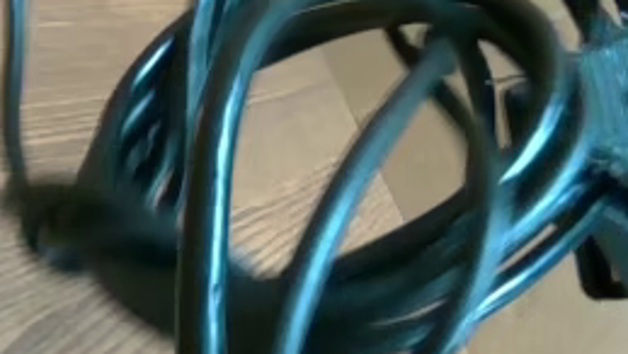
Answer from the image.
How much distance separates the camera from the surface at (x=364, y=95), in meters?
Roughly 0.951 m.
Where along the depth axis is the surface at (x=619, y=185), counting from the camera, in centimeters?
I'd estimate 15.7 cm.
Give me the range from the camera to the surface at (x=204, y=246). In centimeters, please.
Somewhere near 8.9 cm.
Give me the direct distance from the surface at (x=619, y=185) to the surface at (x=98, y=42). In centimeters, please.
My estimate is 46.3 cm.
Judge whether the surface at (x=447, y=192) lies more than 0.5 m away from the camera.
Yes
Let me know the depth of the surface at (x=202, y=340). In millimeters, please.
87 mm from the camera.
